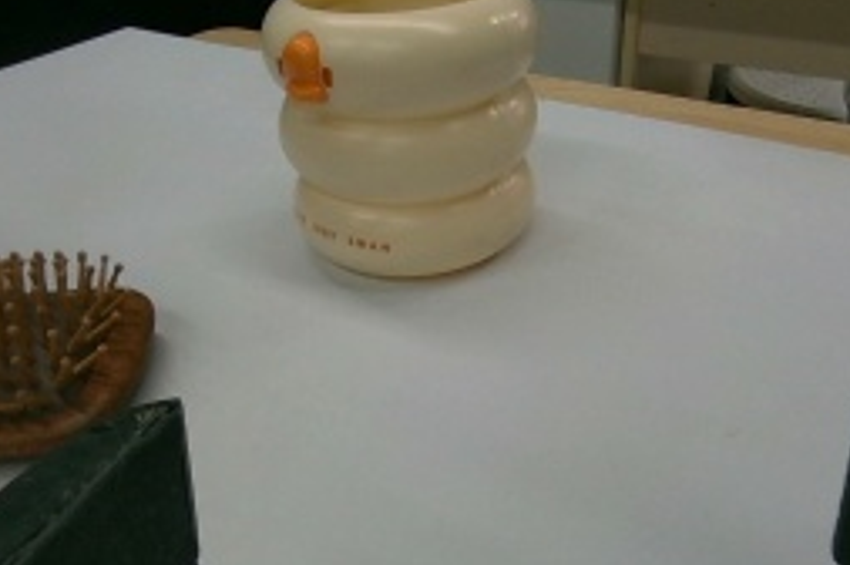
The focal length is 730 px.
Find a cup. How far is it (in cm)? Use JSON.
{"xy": [398, 55], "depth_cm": 23.9}
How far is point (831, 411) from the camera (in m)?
0.228
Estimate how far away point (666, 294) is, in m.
0.282
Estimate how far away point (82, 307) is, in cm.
24.9
